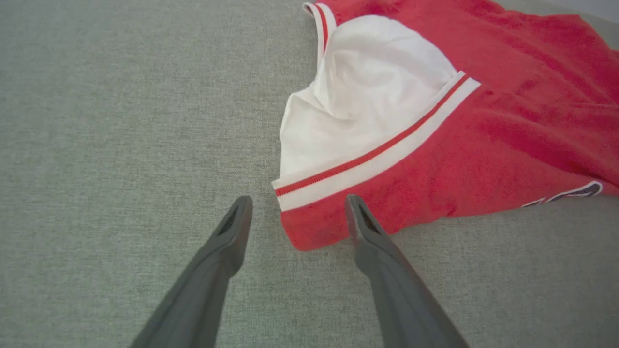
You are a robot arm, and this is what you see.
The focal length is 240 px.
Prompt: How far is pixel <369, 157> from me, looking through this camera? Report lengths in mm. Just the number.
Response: 132

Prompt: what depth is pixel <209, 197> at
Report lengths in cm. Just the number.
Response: 13.2

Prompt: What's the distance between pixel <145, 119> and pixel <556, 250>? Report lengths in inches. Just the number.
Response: 10.7

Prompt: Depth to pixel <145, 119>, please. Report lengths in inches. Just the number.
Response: 5.7

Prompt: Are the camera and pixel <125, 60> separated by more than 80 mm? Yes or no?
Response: Yes.

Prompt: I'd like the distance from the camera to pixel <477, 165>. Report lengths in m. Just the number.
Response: 0.147

